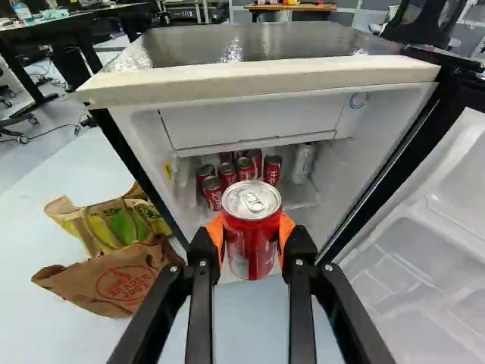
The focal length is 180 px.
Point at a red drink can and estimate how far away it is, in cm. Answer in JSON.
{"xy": [251, 247], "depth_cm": 16.9}
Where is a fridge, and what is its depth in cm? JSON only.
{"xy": [265, 80], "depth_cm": 20.1}
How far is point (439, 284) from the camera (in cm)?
29.8
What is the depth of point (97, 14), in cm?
125.1
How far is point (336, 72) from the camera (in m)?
0.207
